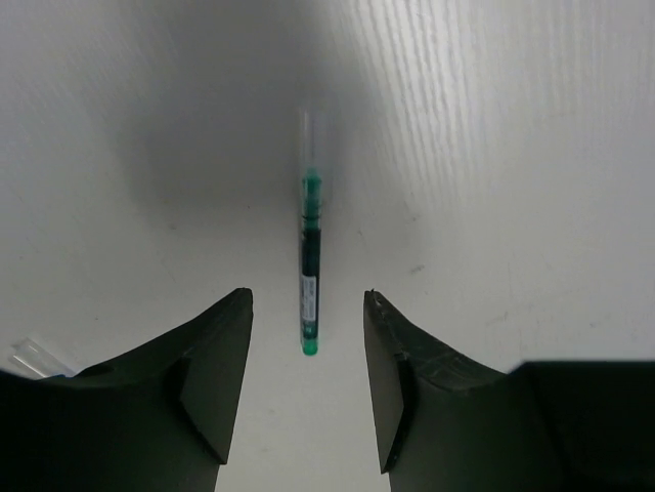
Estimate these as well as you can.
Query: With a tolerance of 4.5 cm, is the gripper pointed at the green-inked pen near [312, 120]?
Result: yes
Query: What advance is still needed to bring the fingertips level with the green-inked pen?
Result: about 7.2 cm
